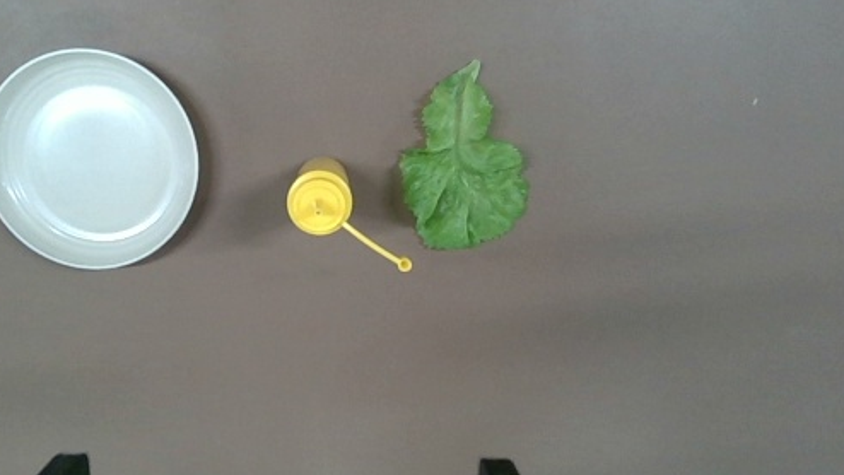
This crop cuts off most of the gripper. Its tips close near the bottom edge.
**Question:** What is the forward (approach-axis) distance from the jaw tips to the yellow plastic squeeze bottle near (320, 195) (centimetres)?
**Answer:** 31.4 cm

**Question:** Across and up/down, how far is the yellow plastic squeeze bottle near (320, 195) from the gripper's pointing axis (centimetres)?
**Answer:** 0.4 cm right, then 5.1 cm up

